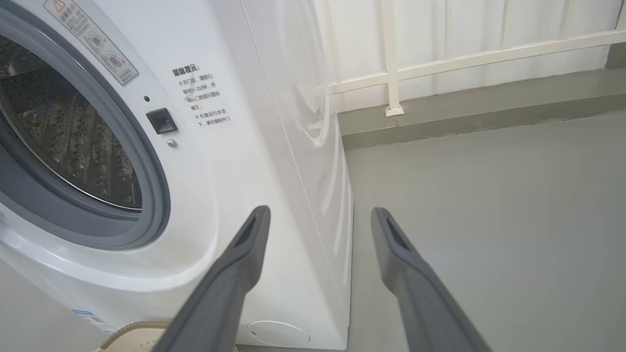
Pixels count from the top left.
The estimated distance from the surface at 386,31 to the surface at 368,342 is 35.5 inches.
The straight-line distance between the surface at 475,5 and the surface at 307,79 is 32.8 inches.
Of the surface at 307,79 and the surface at 386,31, the lower depth value goes to the surface at 307,79.
Weighing the surface at 381,102 against the surface at 368,342 for camera distance, the nearer is the surface at 368,342.
Looking through the camera, the surface at 475,5 is about 32.3 inches away.
Looking at the surface at 70,118 and the surface at 263,62, what sits nearer the lens is the surface at 263,62.
